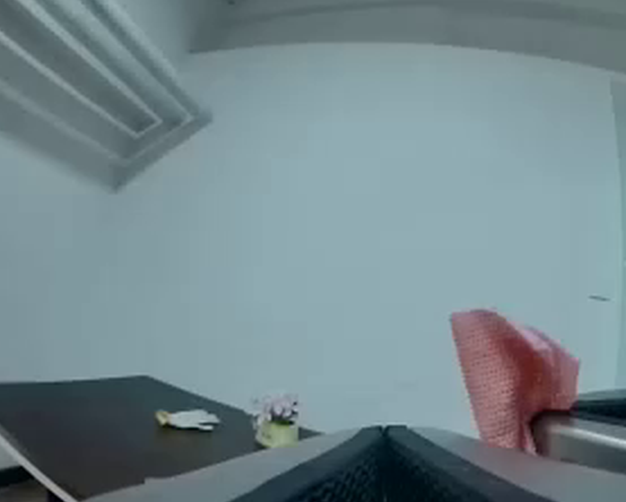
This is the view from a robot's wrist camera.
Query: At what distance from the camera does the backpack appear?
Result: This image doesn't seem to have a backpack in it.
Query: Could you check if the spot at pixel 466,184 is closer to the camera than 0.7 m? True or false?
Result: False
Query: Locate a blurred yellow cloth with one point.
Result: I don't see any blurred yellow cloth in this image.
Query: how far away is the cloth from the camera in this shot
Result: Around 0.12 m.
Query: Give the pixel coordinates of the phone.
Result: This photo doesn't show any phone.
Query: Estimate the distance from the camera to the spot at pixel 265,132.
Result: Maybe 1.72 m.
